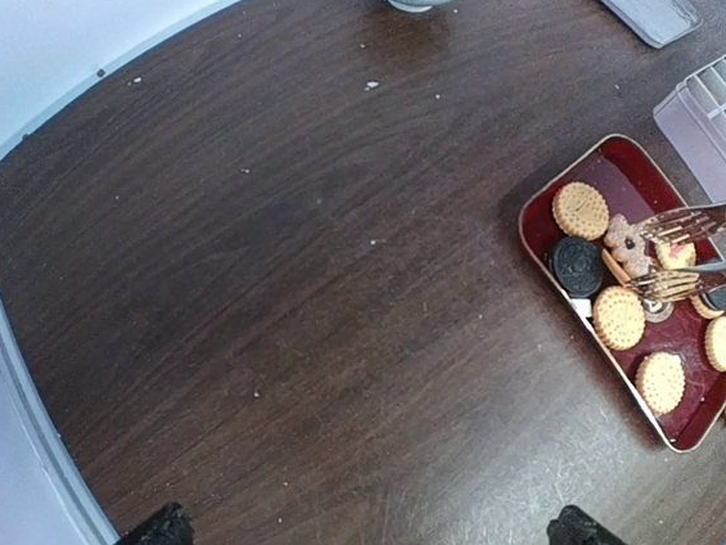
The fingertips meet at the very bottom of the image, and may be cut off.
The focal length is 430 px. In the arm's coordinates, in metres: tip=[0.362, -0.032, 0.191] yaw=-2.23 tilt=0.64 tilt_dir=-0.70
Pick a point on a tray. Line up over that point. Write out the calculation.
Tray: at (639, 184)
Spot straight below the gripper: (362, 454)
Gap right in the picture ≈ 0.242 m
Gap up in the picture ≈ 0.212 m
Picture right, in the arm's axes = (cos(yaw), sin(yaw)) = (cos(-2.23), sin(-2.23)) = (-0.612, -0.790)
Picture up, in the arm's axes = (-sin(yaw), cos(yaw)) = (0.790, -0.612)
Move = gap right × picture right + gap up × picture up = 0.242 × (-0.612, -0.790) + 0.212 × (0.790, -0.612) = (0.019, -0.321) m
New position = tip + move = (0.362, -0.032) + (0.019, -0.321) = (0.381, -0.353) m
Length of the move = √(0.019² + (-0.321)²) = 0.322 m
Already lined up (within 0.02 m)? 0.322 ≥ 0.02, so no
